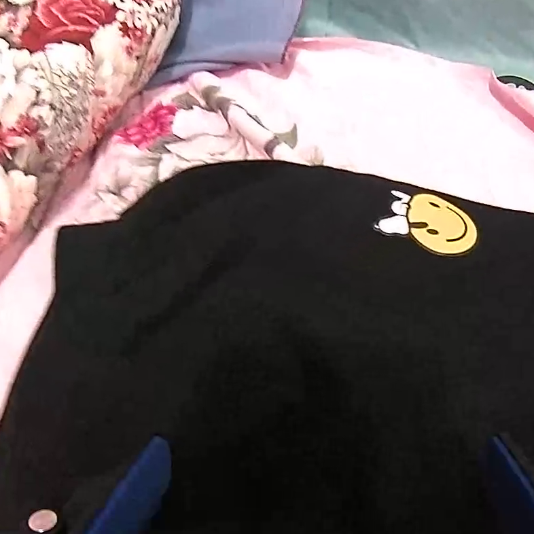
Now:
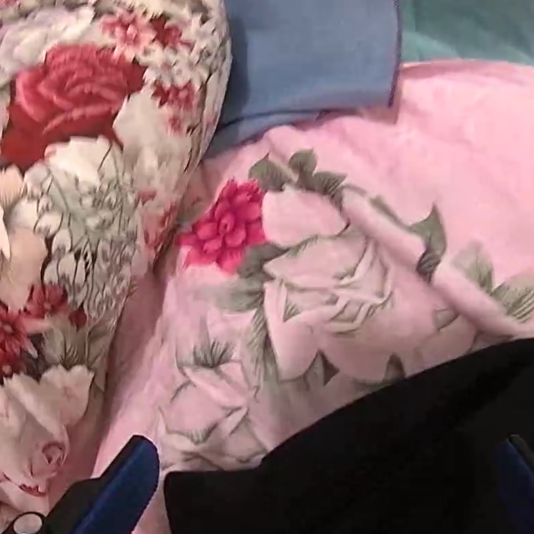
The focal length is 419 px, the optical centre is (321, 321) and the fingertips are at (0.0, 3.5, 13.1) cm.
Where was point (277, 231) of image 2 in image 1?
[180, 129]
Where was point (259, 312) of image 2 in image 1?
[155, 168]
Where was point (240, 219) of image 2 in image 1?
[158, 123]
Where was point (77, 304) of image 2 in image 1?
[42, 136]
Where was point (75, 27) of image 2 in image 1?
out of view
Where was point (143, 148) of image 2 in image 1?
[105, 60]
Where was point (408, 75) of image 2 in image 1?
[305, 47]
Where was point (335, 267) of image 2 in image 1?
[213, 150]
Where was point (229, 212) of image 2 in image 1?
[152, 120]
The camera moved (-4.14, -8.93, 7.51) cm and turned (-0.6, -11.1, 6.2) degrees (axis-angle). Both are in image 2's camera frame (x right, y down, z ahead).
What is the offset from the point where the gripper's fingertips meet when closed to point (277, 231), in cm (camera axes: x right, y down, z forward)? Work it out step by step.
In image 1: (180, 129)
Lens distortion: too large to triangulate
Depth by eye ≈ 21.6 cm
Right of the camera = (x − centre x) × depth / focal length = (277 − 321) × 21.6 / 419 = -2.3 cm
Down from the camera = (y − centre y) × depth / focal length = (231 − 321) × 21.6 / 419 = -4.6 cm
Offset = (right, down, depth) − fingertips = (-2.3, -4.6, 21.6) − (0.0, 3.5, 13.1) = (-2.3, -8.1, 8.5) cm
Would the fingertips close on that exact spot? no
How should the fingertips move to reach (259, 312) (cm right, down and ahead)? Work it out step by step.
In image 1: (155, 168)
Lens distortion: too large to triangulate
Depth by eye ≈ 18.7 cm
Right of the camera = (x − centre x) × depth / focal length = (259 − 321) × 18.7 / 419 = -2.8 cm
Down from the camera = (y − centre y) × depth / focal length = (312 − 321) × 18.7 / 419 = -0.4 cm
Offset = (right, down, depth) − fingertips = (-2.8, -0.4, 18.7) − (0.0, 3.5, 13.1) = (-2.8, -3.9, 5.6) cm
Would the fingertips close on that exact spot? no
